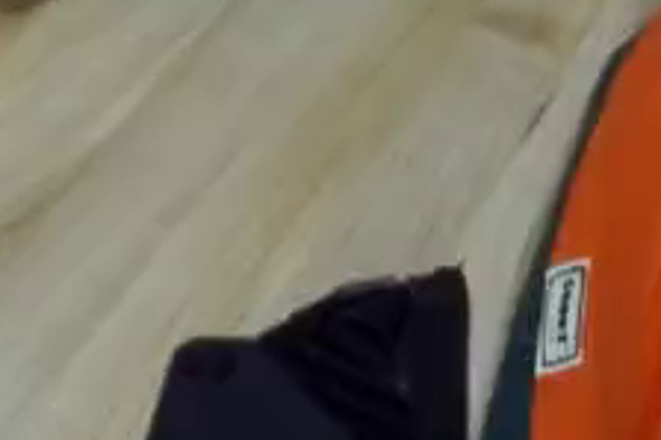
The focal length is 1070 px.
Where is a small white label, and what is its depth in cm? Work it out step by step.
Position in the image: (562, 305)
Endpoints: (559, 369), (567, 263)
Apparent span = √((567 - 559)² + (369 - 263)²) = 106 px
Actual span ≈ 3.4 cm
Depth = focal length × actual span / apparent span = 1070 × 3.4 / 106 = 34.3 cm
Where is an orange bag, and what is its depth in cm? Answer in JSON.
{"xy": [647, 311], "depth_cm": 30.0}
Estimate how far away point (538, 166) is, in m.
0.43
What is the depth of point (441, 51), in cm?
45.3
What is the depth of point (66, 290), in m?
0.37
